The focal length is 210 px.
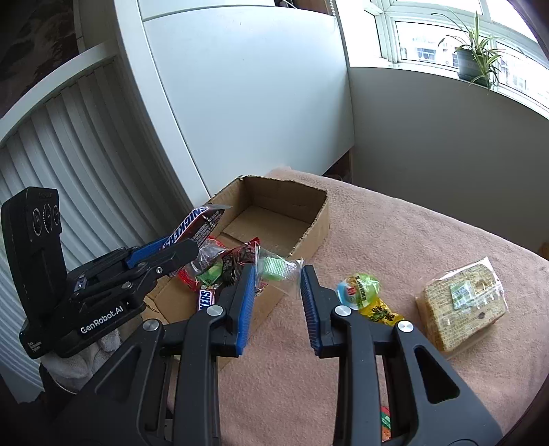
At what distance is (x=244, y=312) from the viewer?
0.080m

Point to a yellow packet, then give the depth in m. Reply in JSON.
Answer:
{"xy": [379, 314], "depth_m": 0.188}

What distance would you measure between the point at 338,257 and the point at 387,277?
0.229ft

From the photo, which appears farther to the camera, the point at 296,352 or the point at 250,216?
the point at 250,216

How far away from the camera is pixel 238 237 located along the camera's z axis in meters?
0.327

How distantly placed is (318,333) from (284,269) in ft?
0.166

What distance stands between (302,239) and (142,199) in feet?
1.242

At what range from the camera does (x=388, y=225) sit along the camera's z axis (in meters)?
0.281

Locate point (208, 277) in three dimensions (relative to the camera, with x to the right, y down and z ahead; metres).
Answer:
(-0.089, 0.080, 0.262)

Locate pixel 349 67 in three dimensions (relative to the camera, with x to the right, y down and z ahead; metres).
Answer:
(0.259, -0.528, 0.576)

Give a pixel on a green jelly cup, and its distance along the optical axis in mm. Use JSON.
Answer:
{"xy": [359, 290], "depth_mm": 207}

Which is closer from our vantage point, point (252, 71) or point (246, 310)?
point (246, 310)

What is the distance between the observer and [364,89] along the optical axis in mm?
601

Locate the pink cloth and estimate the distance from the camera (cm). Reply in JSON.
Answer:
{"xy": [411, 240], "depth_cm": 25.2}

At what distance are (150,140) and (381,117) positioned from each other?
71.2 cm

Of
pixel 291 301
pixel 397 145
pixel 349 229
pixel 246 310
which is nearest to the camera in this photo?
pixel 246 310

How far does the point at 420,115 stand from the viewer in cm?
51.6

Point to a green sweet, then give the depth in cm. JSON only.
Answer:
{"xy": [276, 269], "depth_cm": 11.6}

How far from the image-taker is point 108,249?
372mm

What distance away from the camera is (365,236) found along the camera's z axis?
0.910ft

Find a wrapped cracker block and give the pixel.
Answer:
(461, 305)

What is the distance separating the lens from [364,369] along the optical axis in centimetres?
4.7
